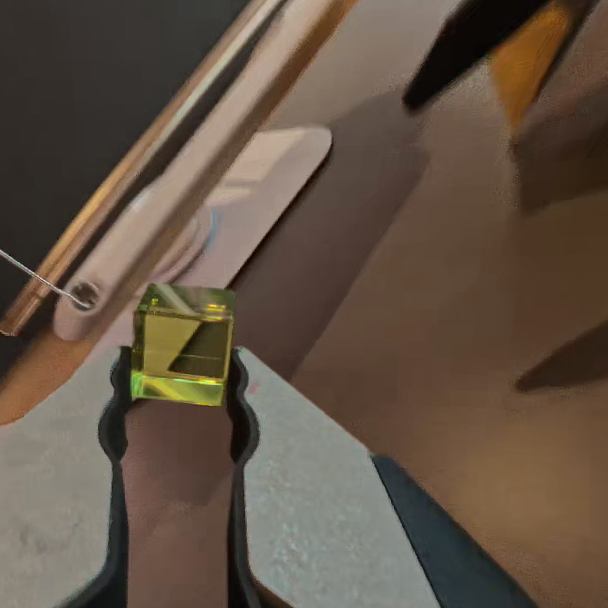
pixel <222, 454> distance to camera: 23.0 cm.
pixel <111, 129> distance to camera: 22.5 cm.
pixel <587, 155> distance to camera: 26.0 cm.
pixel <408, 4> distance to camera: 43.6 cm.
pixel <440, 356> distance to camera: 21.9 cm.
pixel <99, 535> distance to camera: 6.8 cm.
